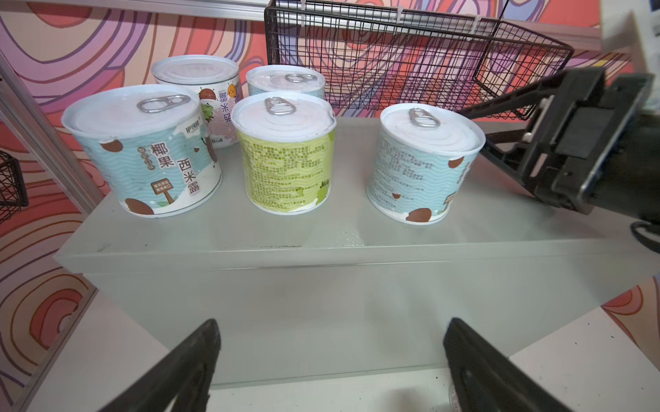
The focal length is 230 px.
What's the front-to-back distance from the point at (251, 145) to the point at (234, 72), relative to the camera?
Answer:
~7 centimeters
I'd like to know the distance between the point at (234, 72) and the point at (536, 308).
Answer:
~41 centimeters
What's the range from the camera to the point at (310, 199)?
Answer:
~18 centimeters
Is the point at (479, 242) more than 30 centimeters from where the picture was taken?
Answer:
no
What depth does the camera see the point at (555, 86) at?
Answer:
~14 centimeters
